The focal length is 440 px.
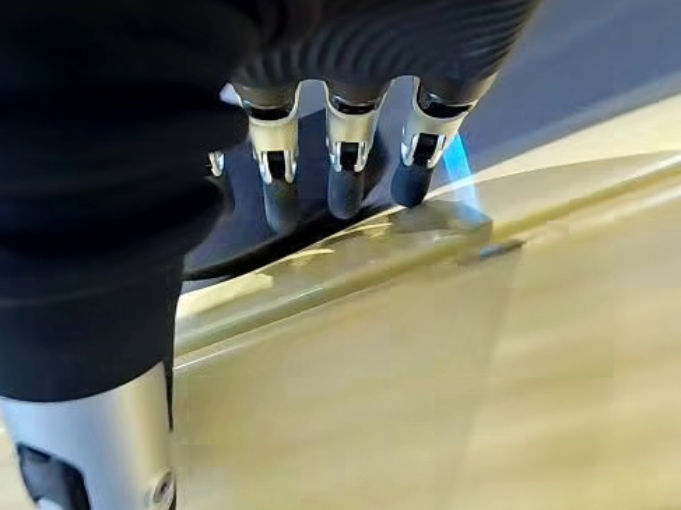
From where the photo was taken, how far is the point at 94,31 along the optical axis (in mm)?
41

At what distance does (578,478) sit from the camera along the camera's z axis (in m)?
0.084

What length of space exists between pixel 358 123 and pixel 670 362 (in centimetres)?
10.8

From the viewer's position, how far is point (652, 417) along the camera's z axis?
8.4 cm

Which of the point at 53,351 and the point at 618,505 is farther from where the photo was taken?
the point at 618,505

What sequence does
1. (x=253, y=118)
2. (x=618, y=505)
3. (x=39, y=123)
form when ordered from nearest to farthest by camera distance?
(x=39, y=123), (x=618, y=505), (x=253, y=118)

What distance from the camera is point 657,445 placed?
0.082 m

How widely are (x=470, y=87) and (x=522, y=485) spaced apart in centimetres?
8.7

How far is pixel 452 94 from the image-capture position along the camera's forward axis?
115 mm

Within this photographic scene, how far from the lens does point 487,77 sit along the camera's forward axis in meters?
0.095

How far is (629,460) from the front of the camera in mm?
82

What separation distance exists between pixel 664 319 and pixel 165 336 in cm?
9.3

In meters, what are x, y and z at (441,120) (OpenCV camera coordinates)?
(0.030, -0.040, 0.137)

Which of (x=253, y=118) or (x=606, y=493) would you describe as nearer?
(x=606, y=493)

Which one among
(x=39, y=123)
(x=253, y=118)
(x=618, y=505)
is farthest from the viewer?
(x=253, y=118)

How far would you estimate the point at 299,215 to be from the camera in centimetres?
18.5

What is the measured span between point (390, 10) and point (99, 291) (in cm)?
5.5

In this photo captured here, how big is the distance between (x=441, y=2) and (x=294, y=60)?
2.5 centimetres

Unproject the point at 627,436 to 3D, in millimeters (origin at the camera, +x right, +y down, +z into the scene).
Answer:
(54, 35, 84)

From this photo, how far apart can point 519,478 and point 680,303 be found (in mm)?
47

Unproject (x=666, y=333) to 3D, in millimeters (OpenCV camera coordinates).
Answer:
(64, 15, 88)

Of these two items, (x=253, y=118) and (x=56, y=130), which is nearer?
(x=56, y=130)

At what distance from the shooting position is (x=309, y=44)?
0.071m
